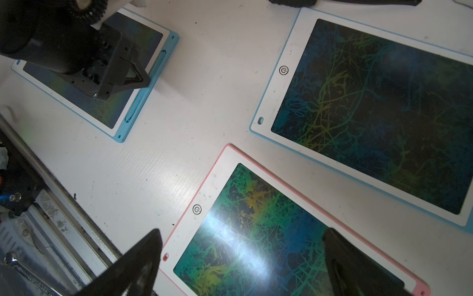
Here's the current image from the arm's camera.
the pink-framed tablet @ (244, 245) offset from the gripper tips along pointing direction = 77 mm
the pink-framed tablet @ (244, 245) offset from gripper (L/R) = 7 mm right
Fingers up or down in cam image for the pink-framed tablet @ (244, 245) = Down
